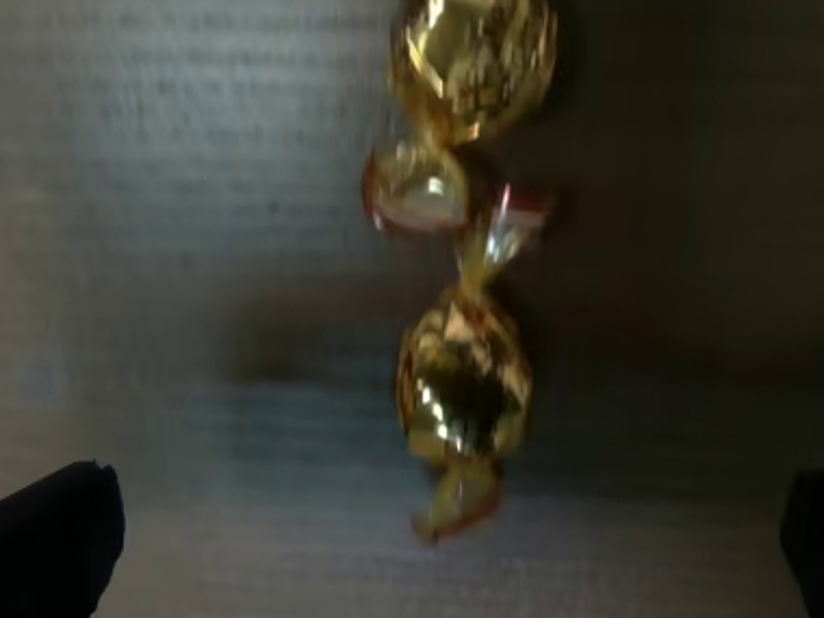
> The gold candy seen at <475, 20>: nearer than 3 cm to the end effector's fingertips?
No.
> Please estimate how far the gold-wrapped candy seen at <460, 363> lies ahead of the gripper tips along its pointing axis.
About 0.011 m.
